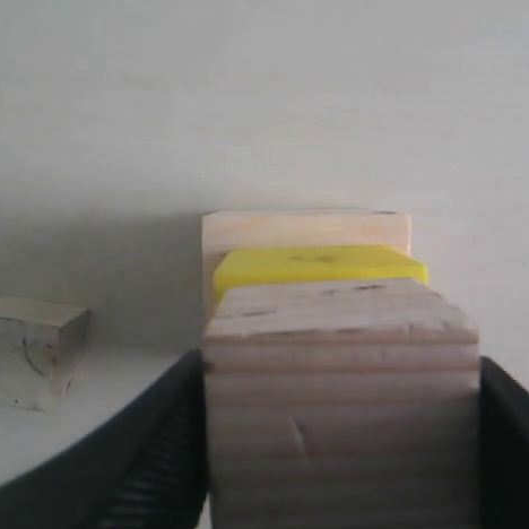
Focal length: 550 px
Input: Sideways adjustment for the large pale wood cube at (31, 339)? A rough figure will do. Reply in plain English.
Output: Compared with the fingertips, the large pale wood cube at (31, 339) sits off to the side by 5 inches left.
Input: Looking down the gripper's axis, how far ahead of the tips is the large pale wood cube at (31, 339)? A rough figure will do. Reply in plain English.
Output: The remaining forward travel before the fingers are even with the large pale wood cube at (31, 339) is 4 inches.
Input: If the end effector wanted to touch the yellow cube at (275, 265), how should it shift along each of its own axes? A rough figure will do. Reply in plain English.
Output: Expressed in the hand's own frame, the displacement to the yellow cube at (275, 265) is 1 inch left, 0 inches up and 2 inches forward.
